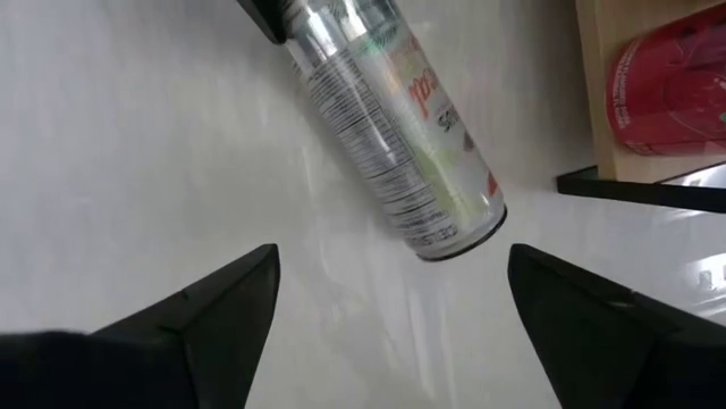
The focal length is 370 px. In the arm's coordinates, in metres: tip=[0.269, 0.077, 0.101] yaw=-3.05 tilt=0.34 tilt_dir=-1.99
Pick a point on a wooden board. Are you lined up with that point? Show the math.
Wooden board: at (616, 21)
Spot straight below the gripper: (348, 225)
Error right in the picture: about 0.137 m
Error up in the picture: about 0.110 m
Picture right, in the arm's axes = (cos(yaw), sin(yaw)) = (cos(-3.05), sin(-3.05)) = (-0.996, -0.091)
Picture up, in the arm's axes = (-sin(yaw), cos(yaw)) = (0.091, -0.996)
Move = error right * picture right + error up * picture up = 0.137 * (-0.996, -0.091) + 0.110 * (0.091, -0.996) = (-0.126, -0.122) m
Goal = tip + move = (0.269, 0.077) + (-0.126, -0.122) = (0.143, -0.045) m
Distance to move = sqrt((-0.126)^2 + (-0.122)^2) = 0.175 m
Lined up (within 0.02 m)? 0.175 >= 0.02, so no
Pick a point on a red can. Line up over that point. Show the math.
Red can: at (666, 84)
Spot straight below the gripper: (348, 225)
Error right in the picture: about 0.131 m
Error up in the picture: about 0.068 m
Picture right, in the arm's axes = (cos(yaw), sin(yaw)) = (cos(-3.05), sin(-3.05)) = (-0.996, -0.091)
Picture up, in the arm's axes = (-sin(yaw), cos(yaw)) = (0.091, -0.996)
Move = error right * picture right + error up * picture up = 0.131 * (-0.996, -0.091) + 0.068 * (0.091, -0.996) = (-0.124, -0.080) m
Goal = tip + move = (0.269, 0.077) + (-0.124, -0.080) = (0.145, -0.003) m
Distance to move = sqrt((-0.124)^2 + (-0.080)^2) = 0.148 m
Lined up before the move (within 0.02 m)? 0.148 >= 0.02, so no
